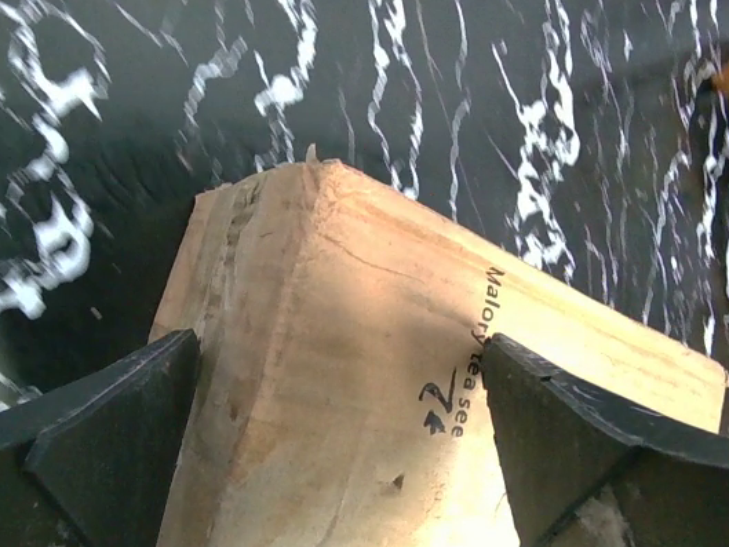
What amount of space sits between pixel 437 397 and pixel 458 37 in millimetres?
211

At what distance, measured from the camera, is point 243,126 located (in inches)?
8.56

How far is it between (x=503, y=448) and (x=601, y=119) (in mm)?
294

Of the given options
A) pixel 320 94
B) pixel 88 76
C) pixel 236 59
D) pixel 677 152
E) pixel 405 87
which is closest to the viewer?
pixel 88 76

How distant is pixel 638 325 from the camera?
0.647 feet

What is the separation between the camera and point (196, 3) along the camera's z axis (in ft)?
0.674

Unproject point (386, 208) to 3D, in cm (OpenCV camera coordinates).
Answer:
(0.5, -1.6, 13.3)

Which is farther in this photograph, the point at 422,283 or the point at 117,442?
the point at 422,283

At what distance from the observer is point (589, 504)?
88mm

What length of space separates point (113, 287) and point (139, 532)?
10.5 cm

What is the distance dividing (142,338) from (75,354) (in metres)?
0.023

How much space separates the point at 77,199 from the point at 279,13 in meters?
0.114

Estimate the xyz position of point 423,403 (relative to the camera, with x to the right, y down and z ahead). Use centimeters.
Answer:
(1.6, 3.5, 14.4)

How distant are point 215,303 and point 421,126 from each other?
160mm

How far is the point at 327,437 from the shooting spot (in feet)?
0.421

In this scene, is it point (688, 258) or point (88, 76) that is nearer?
point (88, 76)

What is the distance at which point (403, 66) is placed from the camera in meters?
0.264

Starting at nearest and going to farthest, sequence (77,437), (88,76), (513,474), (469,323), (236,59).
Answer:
(77,437), (513,474), (469,323), (88,76), (236,59)

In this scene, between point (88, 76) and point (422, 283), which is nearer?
point (422, 283)

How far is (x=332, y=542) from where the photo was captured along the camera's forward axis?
13.2 centimetres

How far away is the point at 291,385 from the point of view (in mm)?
123

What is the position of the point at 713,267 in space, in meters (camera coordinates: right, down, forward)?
(0.288, -0.004, 0.452)

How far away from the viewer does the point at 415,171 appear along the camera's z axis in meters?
0.269
